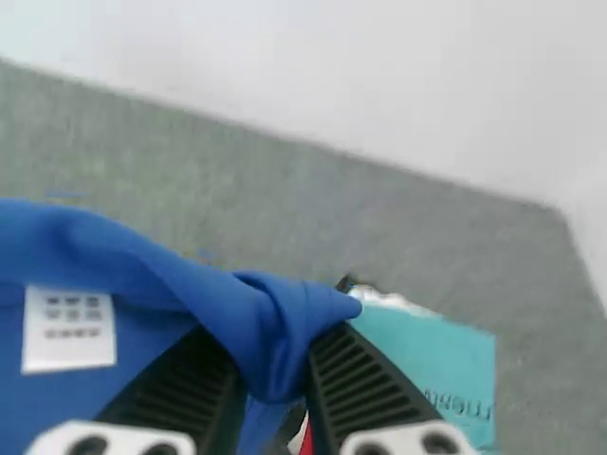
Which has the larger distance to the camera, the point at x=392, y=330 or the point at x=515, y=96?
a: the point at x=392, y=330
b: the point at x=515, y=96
b

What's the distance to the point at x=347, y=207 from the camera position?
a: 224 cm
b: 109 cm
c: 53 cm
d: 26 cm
c

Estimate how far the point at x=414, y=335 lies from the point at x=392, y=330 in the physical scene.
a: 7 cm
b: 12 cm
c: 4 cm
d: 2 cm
d

